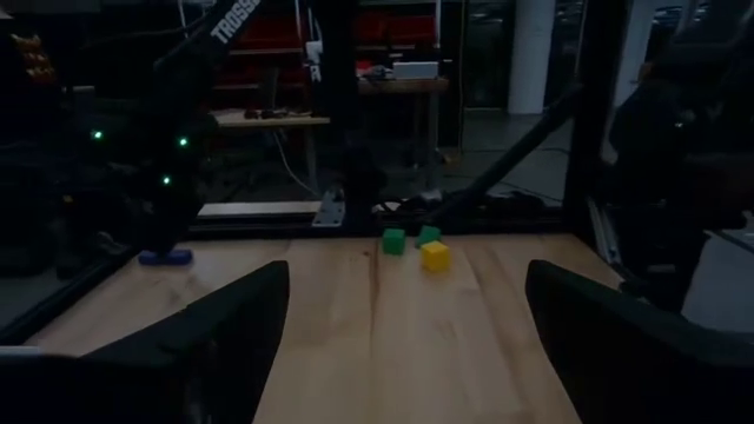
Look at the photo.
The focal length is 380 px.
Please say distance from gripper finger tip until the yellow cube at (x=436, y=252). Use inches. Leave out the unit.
17.1
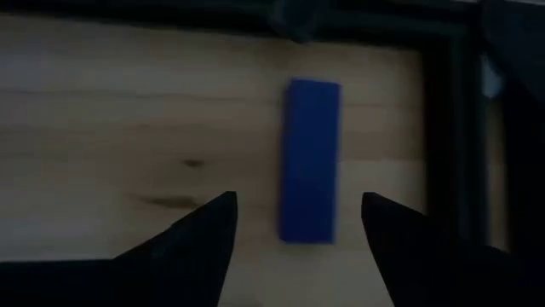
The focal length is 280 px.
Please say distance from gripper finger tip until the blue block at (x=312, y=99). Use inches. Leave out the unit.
1.9
